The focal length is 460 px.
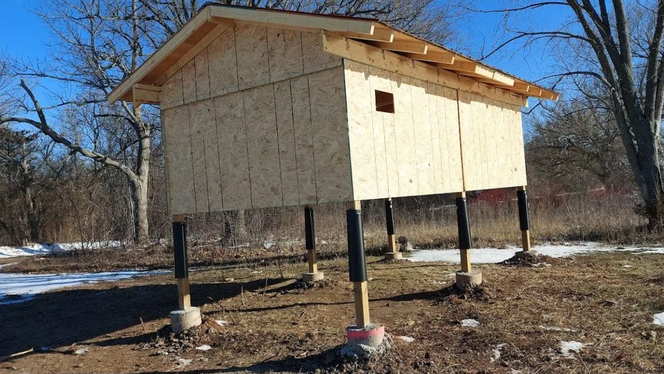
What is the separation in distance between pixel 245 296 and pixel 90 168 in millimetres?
19811

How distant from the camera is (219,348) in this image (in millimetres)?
5109

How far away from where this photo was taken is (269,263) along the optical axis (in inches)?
439

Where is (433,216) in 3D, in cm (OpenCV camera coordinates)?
(401, 115, 1827)

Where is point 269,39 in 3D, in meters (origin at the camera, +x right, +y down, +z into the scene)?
(-0.68, -1.61, 5.06)

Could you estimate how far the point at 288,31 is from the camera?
4.87 meters

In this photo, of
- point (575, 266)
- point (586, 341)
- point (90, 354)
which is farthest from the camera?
point (575, 266)

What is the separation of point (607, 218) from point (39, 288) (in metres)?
13.8

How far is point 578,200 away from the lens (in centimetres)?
1781

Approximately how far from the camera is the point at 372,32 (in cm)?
412

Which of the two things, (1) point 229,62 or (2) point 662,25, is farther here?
(2) point 662,25

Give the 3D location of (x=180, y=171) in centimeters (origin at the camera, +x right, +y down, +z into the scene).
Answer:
(-195, -20, 602)

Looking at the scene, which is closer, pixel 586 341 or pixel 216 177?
pixel 586 341

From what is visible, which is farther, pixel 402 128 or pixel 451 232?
pixel 451 232

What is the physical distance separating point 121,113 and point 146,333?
54.2ft

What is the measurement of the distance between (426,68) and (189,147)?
3.19m

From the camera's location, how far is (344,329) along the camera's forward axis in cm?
530

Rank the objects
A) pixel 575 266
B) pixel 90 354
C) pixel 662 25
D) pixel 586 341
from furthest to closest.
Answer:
1. pixel 662 25
2. pixel 575 266
3. pixel 90 354
4. pixel 586 341

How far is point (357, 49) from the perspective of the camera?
4.72m

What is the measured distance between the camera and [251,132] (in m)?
5.31

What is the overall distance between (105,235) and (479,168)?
1274 centimetres

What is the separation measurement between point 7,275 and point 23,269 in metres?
0.72

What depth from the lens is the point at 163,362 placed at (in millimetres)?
4790
